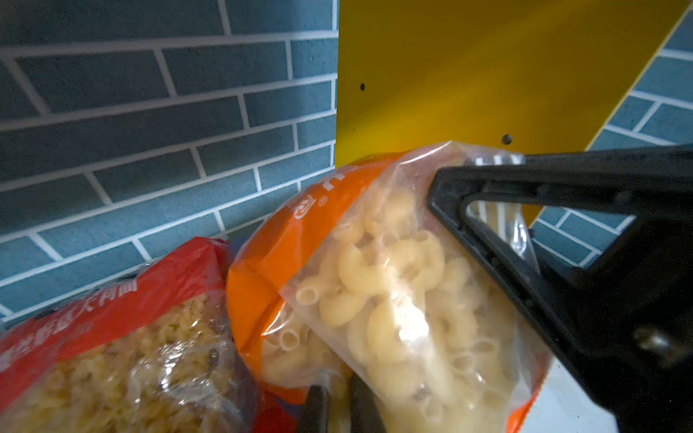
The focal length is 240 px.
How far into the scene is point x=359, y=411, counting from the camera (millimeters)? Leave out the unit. 67
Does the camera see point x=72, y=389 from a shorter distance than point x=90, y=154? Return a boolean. true
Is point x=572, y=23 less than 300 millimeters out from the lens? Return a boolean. true
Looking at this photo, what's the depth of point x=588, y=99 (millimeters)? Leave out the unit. 115
